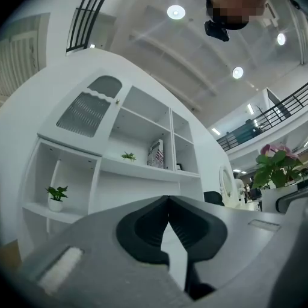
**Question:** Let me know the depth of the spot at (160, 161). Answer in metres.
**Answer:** Close to 0.597 metres.

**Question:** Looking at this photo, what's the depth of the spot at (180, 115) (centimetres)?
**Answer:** Depth: 87.7 centimetres.

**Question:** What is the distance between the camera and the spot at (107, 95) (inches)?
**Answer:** 17.8 inches or so.

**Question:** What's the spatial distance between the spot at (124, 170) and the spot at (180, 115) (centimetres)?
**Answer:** Around 75.5 centimetres, point to point.

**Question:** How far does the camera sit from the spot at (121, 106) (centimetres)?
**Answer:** Its depth is about 49.2 centimetres.

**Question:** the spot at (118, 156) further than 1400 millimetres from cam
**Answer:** no

